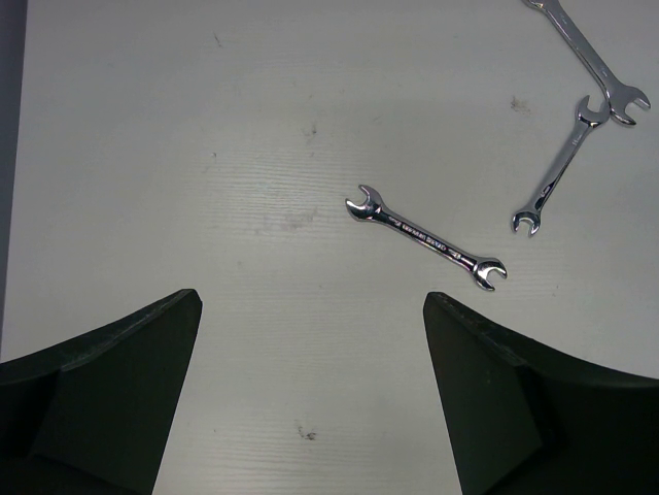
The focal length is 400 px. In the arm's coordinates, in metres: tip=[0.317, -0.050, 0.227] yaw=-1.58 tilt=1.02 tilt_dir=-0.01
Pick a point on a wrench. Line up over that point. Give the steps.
Wrench: pixel (372, 210)
Going straight down, the gripper lands at: (319, 306)
Error right in the image ≈ 0.046 m
Error up in the image ≈ 0.085 m
Image right, in the arm's axes = (cos(yaw), sin(yaw)) = (cos(-1.58), sin(-1.58)) = (-0.009, -1.000)
Image up, in the arm's axes = (-sin(yaw), cos(yaw)) = (1.000, -0.009)
Move = error right × image right + error up × image up = 0.046 × (-0.009, -1.000) + 0.085 × (1.000, -0.009) = (0.085, -0.047) m
New position = tip + move = (0.317, -0.050) + (0.085, -0.047) = (0.402, -0.097) m
Distance to move = √(0.085² + (-0.047)²) = 0.097 m
Lined up before the move (within 0.02 m)? 0.097 ≥ 0.02, so no
